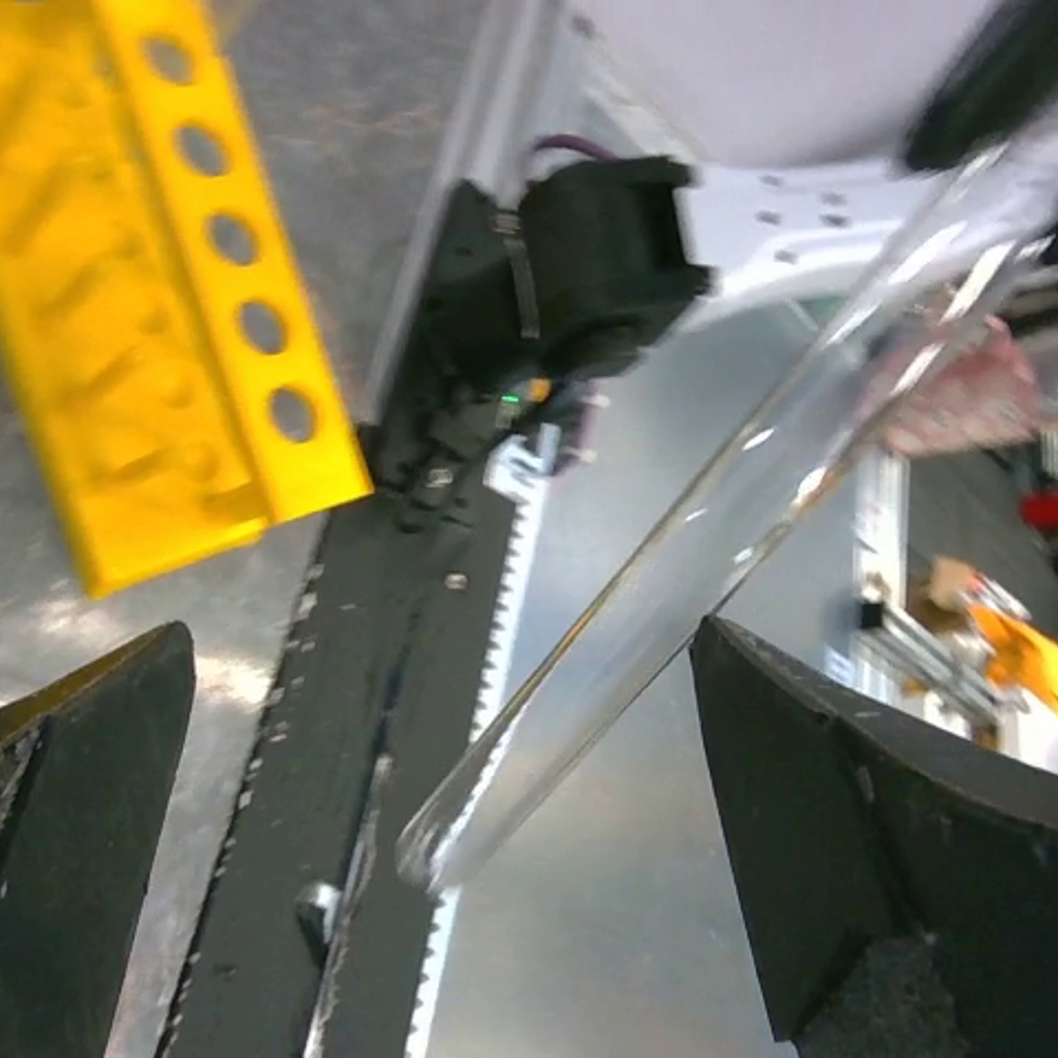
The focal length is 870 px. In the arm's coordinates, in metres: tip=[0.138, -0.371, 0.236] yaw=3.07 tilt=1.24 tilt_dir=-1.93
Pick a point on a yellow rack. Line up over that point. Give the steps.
Yellow rack: pixel (93, 153)
Where the gripper would land: (67, 705)
Gap right in the picture ≈ -0.020 m, ignoring height (the point only appears right of the landing spot because of the viewpoint)
Gap up in the picture ≈ 0.216 m
Picture right, in the arm's axes = (cos(yaw), sin(yaw)) = (cos(3.07), sin(3.07)) = (-0.997, 0.072)
Picture up, in the arm's axes = (-sin(yaw), cos(yaw)) = (-0.072, -0.997)
Move = gap right × picture right + gap up × picture up = -0.020 × (-0.997, 0.072) + 0.216 × (-0.072, -0.997) = (0.004, -0.217) m
New position = tip + move = (0.138, -0.371) + (0.004, -0.217) = (0.142, -0.588) m
Length of the move = √(0.004² + (-0.217)²) = 0.217 m
Lined up to begin with (within 0.02 m)? 0.217 ≥ 0.02, so no
